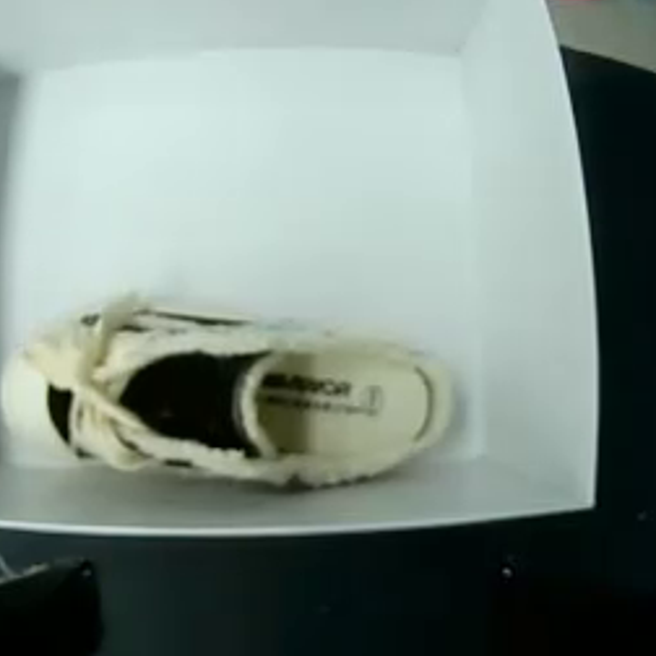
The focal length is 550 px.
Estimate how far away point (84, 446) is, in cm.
27.6
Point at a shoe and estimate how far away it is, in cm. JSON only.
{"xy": [131, 389], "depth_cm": 28.2}
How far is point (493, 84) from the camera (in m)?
0.28
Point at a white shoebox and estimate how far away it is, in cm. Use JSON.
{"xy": [292, 115], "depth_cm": 34.1}
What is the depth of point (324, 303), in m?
0.34
